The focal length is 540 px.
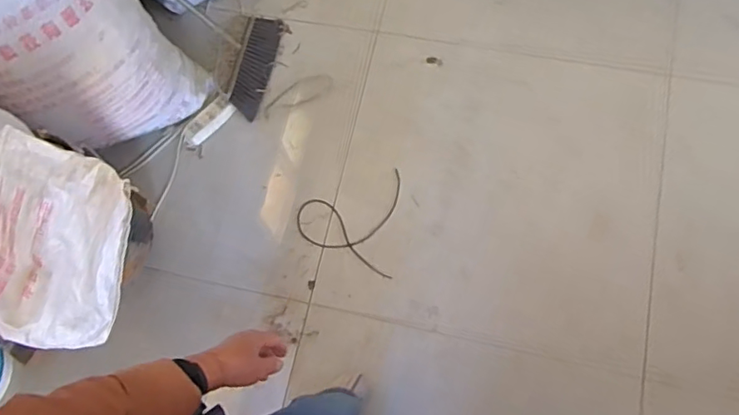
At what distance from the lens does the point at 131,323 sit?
4.743ft

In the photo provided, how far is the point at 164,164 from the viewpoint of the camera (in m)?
1.518

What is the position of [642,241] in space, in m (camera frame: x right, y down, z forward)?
(0.697, 0.088, 1.396)

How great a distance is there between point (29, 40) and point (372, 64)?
868 millimetres

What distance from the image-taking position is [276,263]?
1.443 metres

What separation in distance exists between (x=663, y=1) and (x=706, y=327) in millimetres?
917

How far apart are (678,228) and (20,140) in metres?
1.485

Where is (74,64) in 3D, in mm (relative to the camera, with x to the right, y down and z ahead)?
(-657, -318, 1199)

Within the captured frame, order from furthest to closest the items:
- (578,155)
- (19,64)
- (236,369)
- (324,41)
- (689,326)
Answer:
(324,41) > (578,155) > (689,326) > (19,64) > (236,369)

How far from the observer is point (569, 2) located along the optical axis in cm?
161.7

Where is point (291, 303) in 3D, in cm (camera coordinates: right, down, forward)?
(-20.5, 25.4, 140.6)

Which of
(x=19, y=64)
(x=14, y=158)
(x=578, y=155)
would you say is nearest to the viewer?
(x=14, y=158)

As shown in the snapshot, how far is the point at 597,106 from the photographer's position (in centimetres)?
150.1

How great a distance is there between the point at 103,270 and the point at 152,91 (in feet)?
1.971

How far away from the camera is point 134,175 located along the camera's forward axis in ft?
4.883

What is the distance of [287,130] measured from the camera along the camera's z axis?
61.09 inches

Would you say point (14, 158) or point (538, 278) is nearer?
point (14, 158)

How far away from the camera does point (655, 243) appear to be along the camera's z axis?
139.2cm

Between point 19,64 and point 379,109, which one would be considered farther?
point 379,109

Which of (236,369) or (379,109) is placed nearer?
(236,369)

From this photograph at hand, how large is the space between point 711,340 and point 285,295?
42.50 inches

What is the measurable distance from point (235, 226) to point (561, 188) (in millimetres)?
901

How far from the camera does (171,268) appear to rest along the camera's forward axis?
149.6 cm
